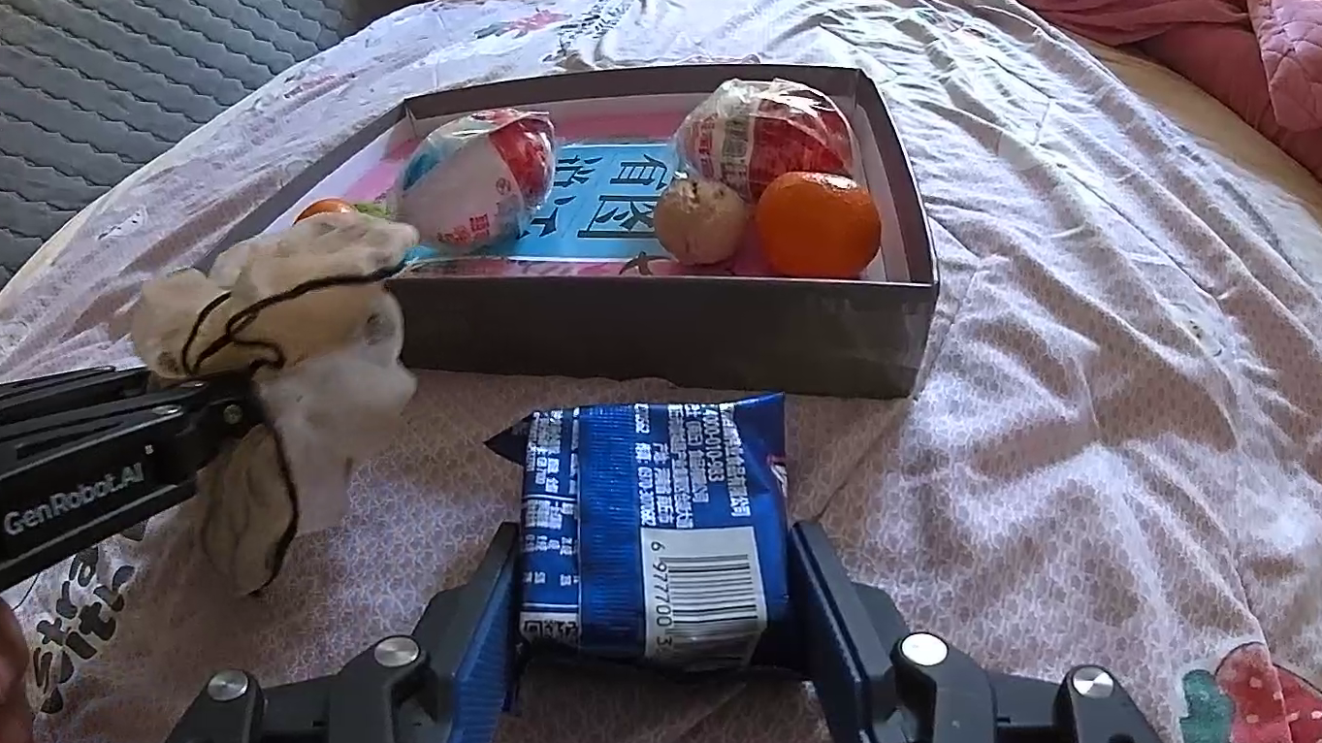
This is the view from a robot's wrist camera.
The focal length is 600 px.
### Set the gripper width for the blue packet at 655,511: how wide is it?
About 4.9cm across.

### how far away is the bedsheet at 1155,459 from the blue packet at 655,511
approx 14.6cm

